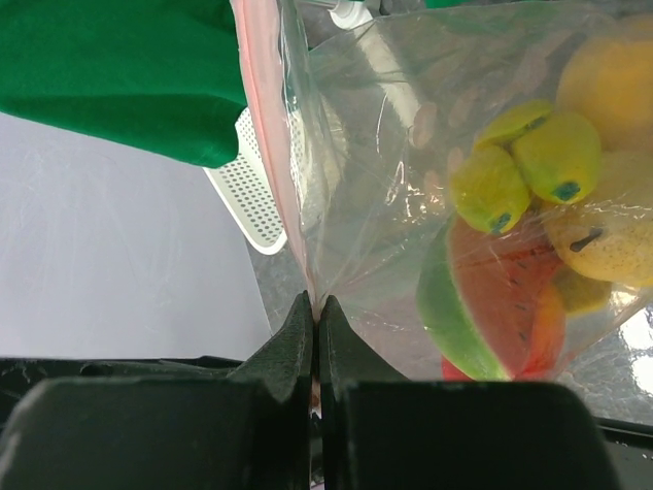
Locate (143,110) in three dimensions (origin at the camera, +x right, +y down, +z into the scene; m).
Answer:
(-0.103, -0.076, 0.225)

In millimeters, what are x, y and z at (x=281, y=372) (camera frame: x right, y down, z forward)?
(-9, 25, 79)

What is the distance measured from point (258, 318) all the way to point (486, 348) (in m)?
0.699

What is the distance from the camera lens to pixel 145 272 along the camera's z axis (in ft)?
2.533

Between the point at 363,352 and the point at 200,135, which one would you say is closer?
the point at 363,352

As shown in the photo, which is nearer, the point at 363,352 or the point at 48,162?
the point at 363,352

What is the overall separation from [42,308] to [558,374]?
0.753 m

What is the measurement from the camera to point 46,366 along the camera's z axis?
133 mm

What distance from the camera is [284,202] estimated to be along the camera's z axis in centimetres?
12.2

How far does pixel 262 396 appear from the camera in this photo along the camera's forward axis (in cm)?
3.8

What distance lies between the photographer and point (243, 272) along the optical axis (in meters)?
0.865

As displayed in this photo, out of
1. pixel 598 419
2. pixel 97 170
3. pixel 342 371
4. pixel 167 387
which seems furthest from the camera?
pixel 97 170

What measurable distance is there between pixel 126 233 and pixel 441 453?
32.76 inches

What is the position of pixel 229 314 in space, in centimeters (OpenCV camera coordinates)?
(-20.8, 14.7, 85.9)

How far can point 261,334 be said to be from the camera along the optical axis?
894 millimetres

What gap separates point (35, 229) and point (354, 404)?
817mm

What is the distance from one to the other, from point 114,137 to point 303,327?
18.6 cm

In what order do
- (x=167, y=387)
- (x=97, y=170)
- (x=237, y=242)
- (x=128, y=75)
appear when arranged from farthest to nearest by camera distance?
(x=237, y=242) → (x=97, y=170) → (x=128, y=75) → (x=167, y=387)

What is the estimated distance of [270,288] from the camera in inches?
30.87

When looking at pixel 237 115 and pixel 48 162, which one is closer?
pixel 237 115

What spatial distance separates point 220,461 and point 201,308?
0.841 m

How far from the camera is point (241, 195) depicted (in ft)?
2.161

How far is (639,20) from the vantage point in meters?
0.277
